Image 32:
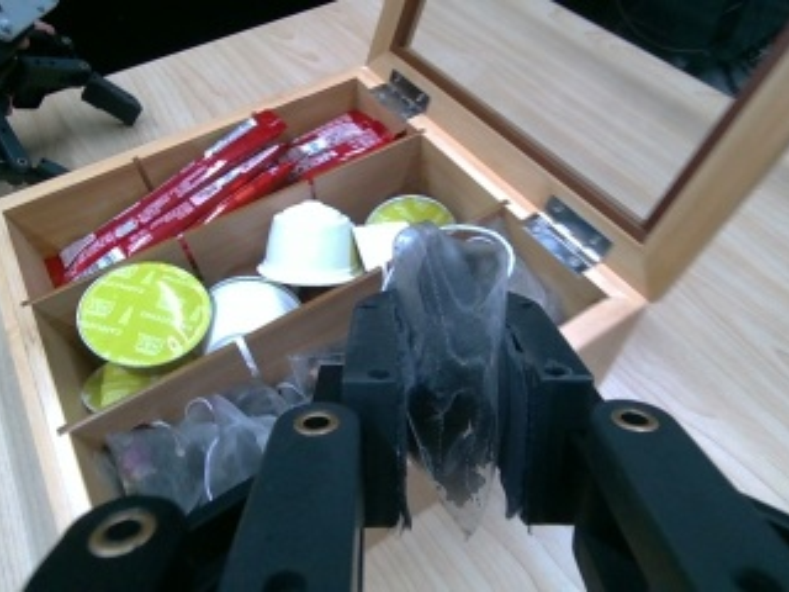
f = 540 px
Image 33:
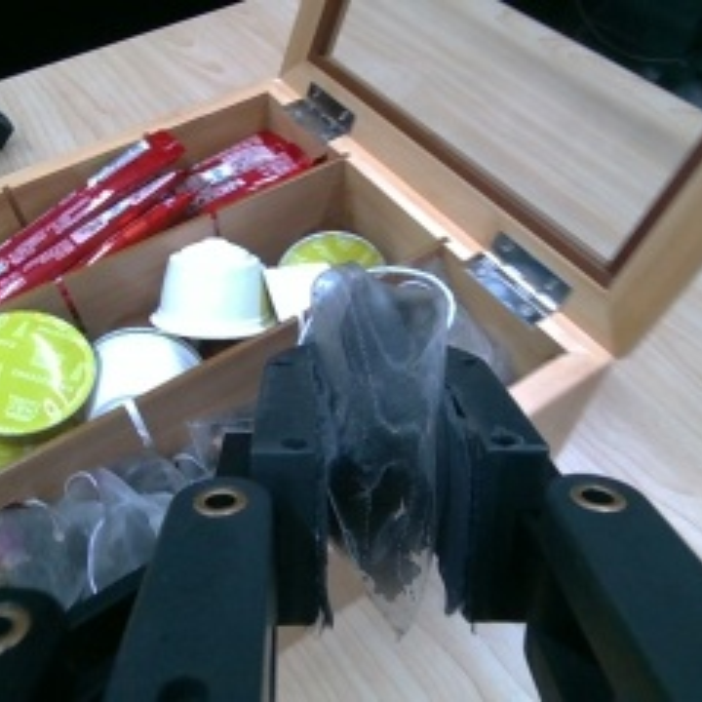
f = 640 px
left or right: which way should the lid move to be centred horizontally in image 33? Left.
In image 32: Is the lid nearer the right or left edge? Right.
